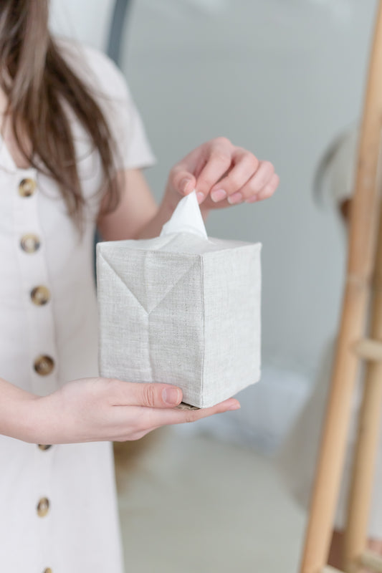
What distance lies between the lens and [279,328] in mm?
2637

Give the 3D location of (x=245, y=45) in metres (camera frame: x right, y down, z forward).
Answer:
(0.23, -1.04, 2.39)

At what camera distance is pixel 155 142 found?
103 inches

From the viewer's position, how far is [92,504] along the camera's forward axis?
0.71 meters

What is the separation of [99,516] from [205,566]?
1.06 metres

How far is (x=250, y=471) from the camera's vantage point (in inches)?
86.3

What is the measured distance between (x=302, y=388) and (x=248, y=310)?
75.7 inches

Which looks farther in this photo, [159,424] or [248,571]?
[248,571]

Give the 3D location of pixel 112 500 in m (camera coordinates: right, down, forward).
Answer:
(-0.11, 0.29, 0.75)

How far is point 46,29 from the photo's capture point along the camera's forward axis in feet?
2.22

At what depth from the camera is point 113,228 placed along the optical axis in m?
0.80

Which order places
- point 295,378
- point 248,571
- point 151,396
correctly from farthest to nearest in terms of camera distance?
point 295,378 > point 248,571 > point 151,396

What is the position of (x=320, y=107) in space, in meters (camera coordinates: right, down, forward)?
(0.56, -0.78, 2.41)

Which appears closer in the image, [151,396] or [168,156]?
[151,396]

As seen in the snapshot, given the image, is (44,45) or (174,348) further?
(44,45)

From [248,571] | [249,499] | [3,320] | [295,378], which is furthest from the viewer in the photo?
[295,378]

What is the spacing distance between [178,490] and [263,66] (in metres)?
1.78

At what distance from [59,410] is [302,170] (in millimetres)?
2163

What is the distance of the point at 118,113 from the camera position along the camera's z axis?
0.81 m

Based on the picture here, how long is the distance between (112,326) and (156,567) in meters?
1.35

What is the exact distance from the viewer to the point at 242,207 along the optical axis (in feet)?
8.59

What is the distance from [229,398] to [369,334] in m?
0.54

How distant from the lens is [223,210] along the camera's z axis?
2.66 metres
